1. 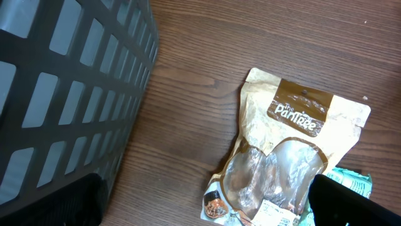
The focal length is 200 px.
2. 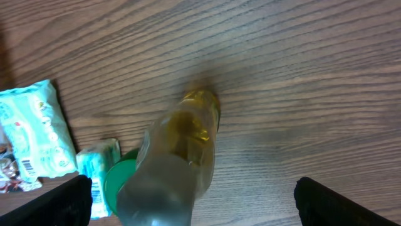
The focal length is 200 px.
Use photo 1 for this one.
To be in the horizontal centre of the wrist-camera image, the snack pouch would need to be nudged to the left.
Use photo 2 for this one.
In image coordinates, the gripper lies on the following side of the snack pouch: right.
